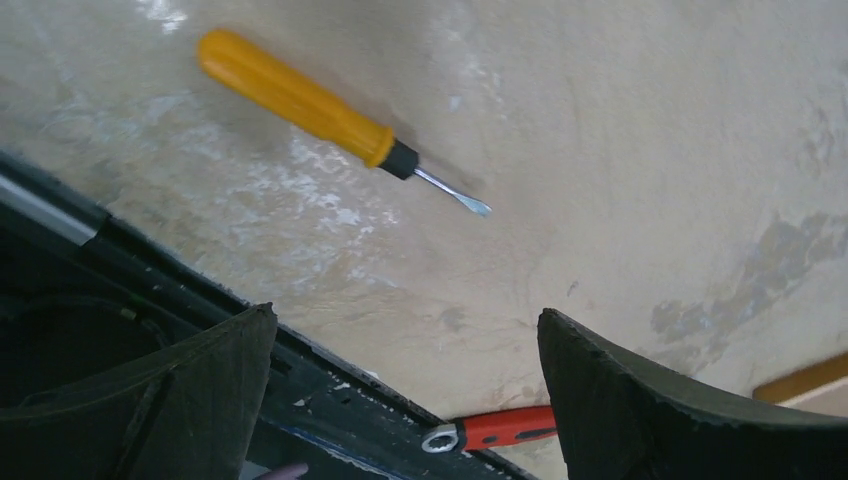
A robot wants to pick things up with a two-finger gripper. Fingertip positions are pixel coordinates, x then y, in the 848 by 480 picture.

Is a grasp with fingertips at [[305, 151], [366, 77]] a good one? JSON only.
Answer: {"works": true}

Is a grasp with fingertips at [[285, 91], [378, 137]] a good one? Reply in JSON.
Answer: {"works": false, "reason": "too_narrow"}

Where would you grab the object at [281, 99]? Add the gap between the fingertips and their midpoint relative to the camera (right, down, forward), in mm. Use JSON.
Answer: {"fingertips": [[297, 146], [344, 62]], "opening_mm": 38, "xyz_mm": [-43, -53, 164]}

